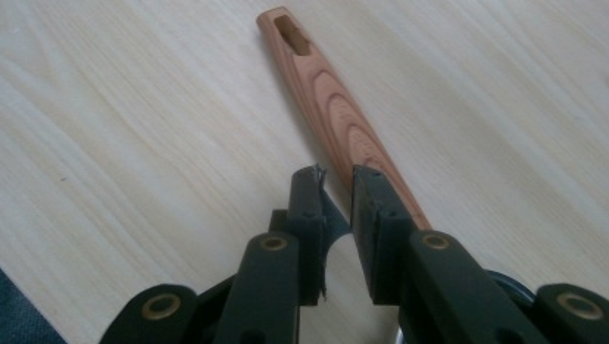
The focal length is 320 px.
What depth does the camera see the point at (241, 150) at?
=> The depth is 5.5 inches.
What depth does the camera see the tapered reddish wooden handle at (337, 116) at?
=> The depth is 4.9 inches.
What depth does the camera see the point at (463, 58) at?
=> The depth is 6.0 inches.
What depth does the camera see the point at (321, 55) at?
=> The depth is 5.6 inches.
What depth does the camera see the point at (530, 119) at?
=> The depth is 5.9 inches.
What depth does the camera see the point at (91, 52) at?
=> The depth is 5.6 inches.
